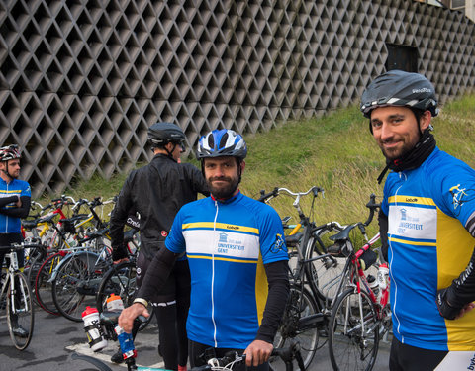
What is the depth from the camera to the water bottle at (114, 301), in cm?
235.7
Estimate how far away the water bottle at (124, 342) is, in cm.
221.7
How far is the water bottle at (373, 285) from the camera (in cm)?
485.2
